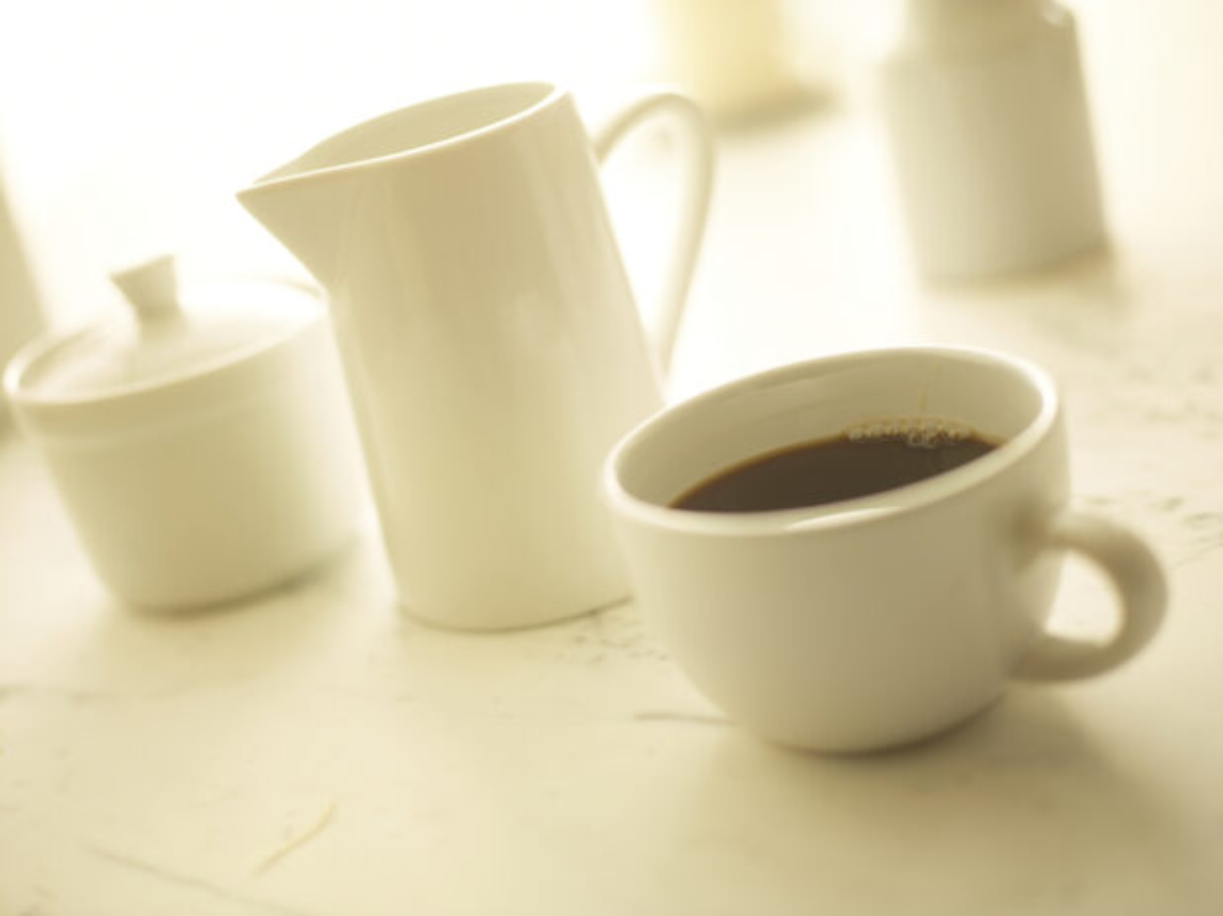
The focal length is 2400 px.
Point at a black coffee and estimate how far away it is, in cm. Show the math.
Pixel: (838, 465)
Edges: (671, 505), (992, 442)
Apparent span = √((992 - 671)² + (505 - 442)²) = 327 px
Real span ≈ 6.9 cm
Distance = focal length × real span / apparent span = 2400 × 6.9 / 327 = 50.6 cm
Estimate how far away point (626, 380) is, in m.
0.57
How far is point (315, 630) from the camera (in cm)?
61.7
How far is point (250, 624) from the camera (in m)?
0.63
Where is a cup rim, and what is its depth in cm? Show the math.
Pixel: (851, 505)
Edges: (606, 497), (1057, 410)
Apparent span = √((1057 - 606)² + (497 - 410)²) = 459 px
Real span ≈ 8.8 cm
Distance = focal length × real span / apparent span = 2400 × 8.8 / 459 = 46.0 cm
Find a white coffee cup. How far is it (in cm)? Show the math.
Pixel: (869, 558)
Edges: (624, 543), (1158, 566)
Apparent span = √((1158 - 624)² + (566 - 543)²) = 534 px
Real span ≈ 10.5 cm
Distance = focal length × real span / apparent span = 2400 × 10.5 / 534 = 47.2 cm
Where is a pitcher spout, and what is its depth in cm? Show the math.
Pixel: (301, 214)
Edges: (272, 173), (337, 264)
Apparent span = √((337 - 272)² + (264 - 173)²) = 112 px
Real span ≈ 2.5 cm
Distance = focal length × real span / apparent span = 2400 × 2.5 / 112 = 53.6 cm
